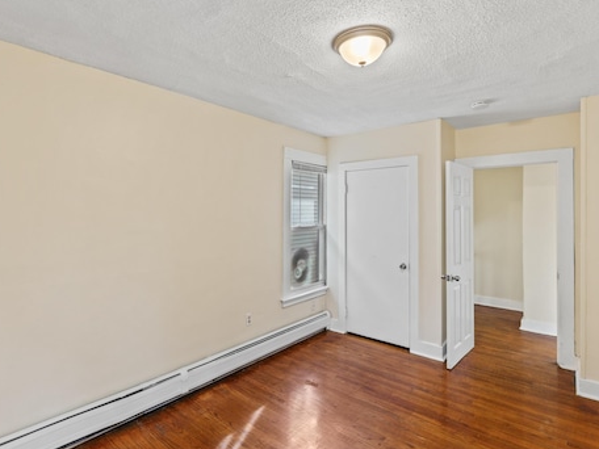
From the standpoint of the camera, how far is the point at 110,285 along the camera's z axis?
2233mm

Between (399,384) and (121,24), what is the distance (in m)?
3.32

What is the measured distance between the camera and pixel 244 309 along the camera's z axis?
10.6 feet

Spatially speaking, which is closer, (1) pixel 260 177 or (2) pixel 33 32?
(2) pixel 33 32

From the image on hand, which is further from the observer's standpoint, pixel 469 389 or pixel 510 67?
pixel 469 389

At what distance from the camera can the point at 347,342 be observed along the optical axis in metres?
3.92

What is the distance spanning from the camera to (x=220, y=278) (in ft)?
9.79

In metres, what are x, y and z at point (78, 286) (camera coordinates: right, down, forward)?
(-1.45, 0.40, 2.07)

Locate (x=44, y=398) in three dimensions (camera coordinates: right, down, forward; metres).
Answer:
(-1.55, 1.05, 1.94)

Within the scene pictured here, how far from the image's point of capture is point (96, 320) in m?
2.17

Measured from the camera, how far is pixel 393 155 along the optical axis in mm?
3740

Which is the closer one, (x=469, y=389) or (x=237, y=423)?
(x=237, y=423)

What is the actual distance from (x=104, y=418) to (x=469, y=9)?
317 centimetres

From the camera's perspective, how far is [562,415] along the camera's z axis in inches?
105

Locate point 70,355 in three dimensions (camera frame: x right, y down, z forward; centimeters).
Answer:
(-147, 83, 205)

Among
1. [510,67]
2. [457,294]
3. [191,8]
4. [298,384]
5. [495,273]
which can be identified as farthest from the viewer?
[495,273]

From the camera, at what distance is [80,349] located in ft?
6.87

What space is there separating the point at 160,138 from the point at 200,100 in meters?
0.52

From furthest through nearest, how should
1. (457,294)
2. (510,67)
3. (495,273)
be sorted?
(495,273) > (457,294) > (510,67)

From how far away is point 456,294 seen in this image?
3518 mm

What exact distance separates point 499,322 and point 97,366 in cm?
483

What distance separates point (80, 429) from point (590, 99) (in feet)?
14.6

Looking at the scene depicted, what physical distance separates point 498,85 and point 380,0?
61.2 inches
